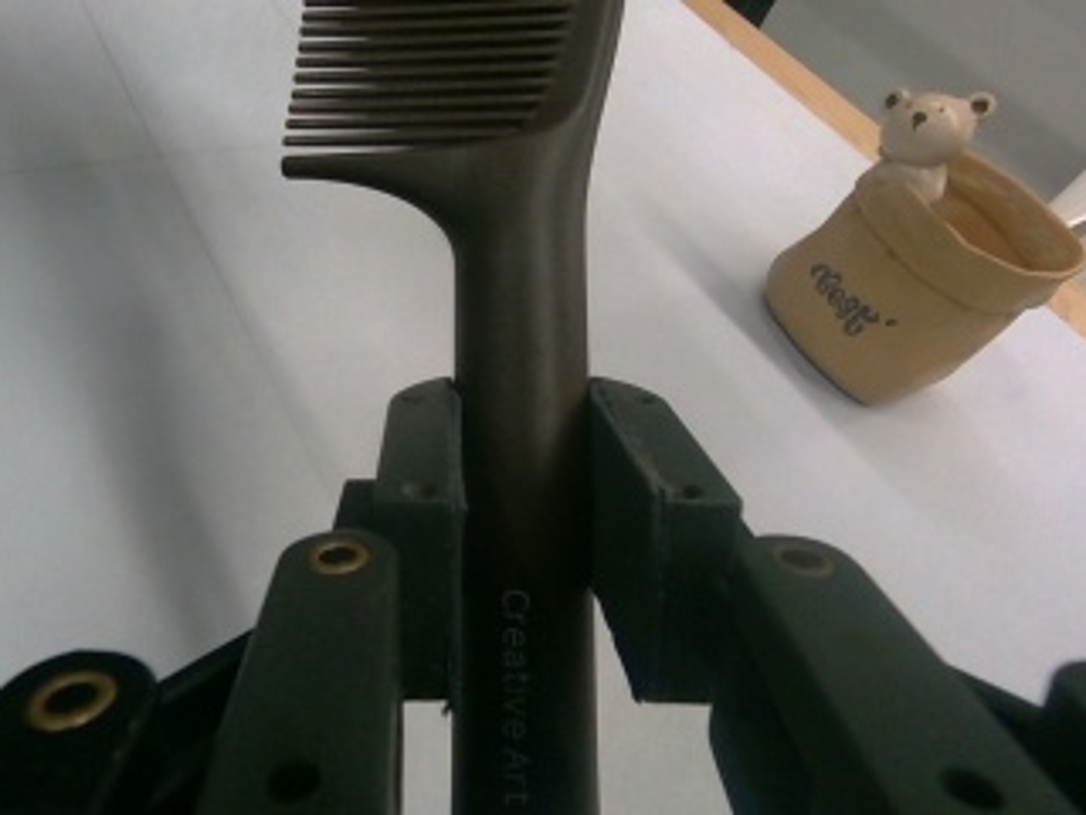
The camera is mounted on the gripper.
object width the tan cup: 7.0 cm
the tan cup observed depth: 26.3 cm
